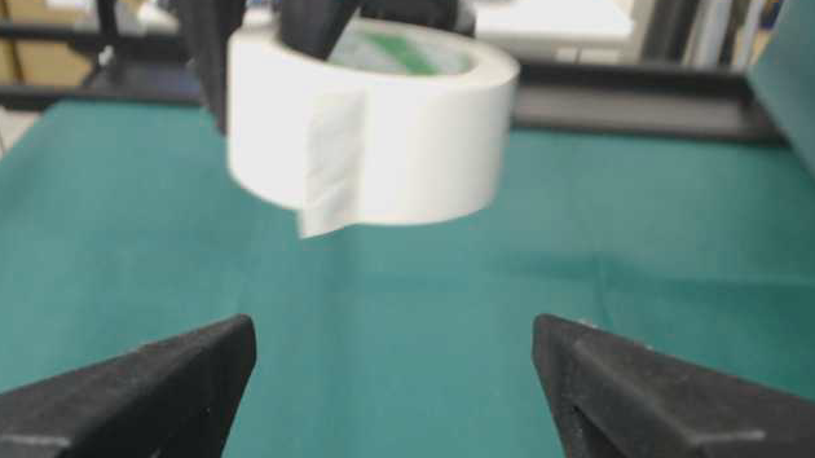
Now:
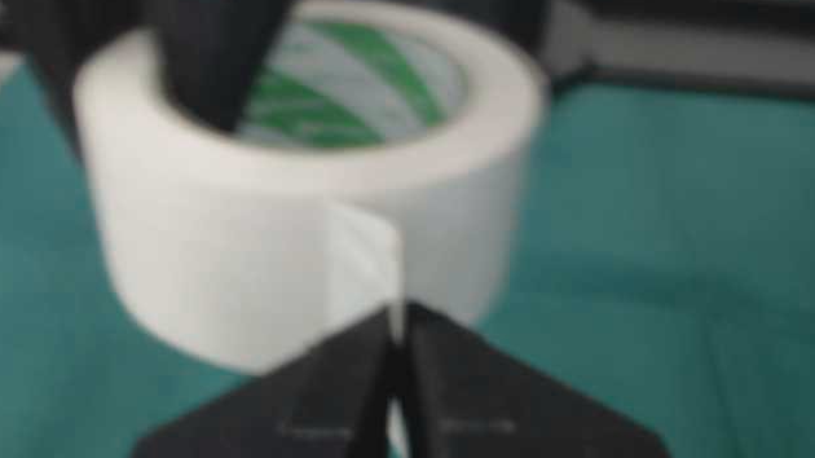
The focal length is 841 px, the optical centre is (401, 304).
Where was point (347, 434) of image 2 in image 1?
on the gripper
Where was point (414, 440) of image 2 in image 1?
on the gripper
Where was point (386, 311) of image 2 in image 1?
moved
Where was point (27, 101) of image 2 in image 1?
[81, 145]
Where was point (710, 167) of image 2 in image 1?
[642, 196]
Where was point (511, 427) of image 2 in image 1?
on the gripper
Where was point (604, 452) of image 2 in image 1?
on the gripper
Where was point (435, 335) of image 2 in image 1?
on the gripper
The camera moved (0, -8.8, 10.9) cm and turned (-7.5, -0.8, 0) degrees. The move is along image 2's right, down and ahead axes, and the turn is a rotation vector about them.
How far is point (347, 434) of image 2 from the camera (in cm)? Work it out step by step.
In image 1: it moves with the camera, so can't triangulate
Depth: about 9.2 cm
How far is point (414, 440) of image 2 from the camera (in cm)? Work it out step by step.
In image 1: it moves with the camera, so can't triangulate
Depth: about 13.2 cm
